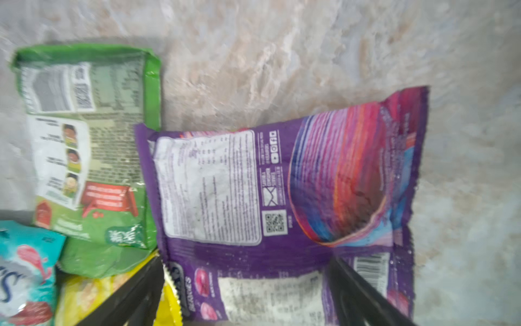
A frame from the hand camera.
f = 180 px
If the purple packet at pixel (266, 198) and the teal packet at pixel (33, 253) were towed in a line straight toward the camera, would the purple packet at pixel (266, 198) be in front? Yes.
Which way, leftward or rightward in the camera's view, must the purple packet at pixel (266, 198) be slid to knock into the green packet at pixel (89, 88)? Leftward.
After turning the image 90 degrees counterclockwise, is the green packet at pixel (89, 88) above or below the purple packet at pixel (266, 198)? Below.
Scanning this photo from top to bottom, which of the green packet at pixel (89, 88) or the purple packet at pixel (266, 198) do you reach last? The purple packet.
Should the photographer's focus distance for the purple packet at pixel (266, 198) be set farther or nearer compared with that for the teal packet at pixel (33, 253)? Nearer.
